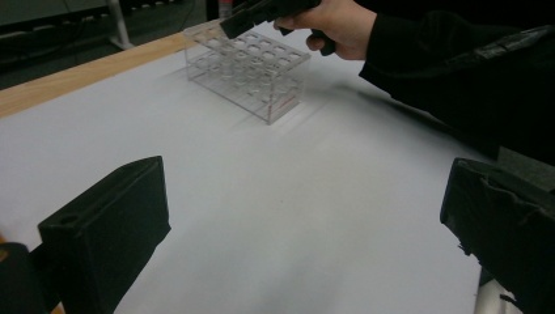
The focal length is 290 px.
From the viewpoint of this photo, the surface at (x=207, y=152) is 0.323 m away.
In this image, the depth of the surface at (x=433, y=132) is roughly 0.398 m.
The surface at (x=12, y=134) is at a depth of 0.309 m.
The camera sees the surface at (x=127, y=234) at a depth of 0.070 m.
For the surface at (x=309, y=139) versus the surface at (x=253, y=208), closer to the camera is the surface at (x=253, y=208).
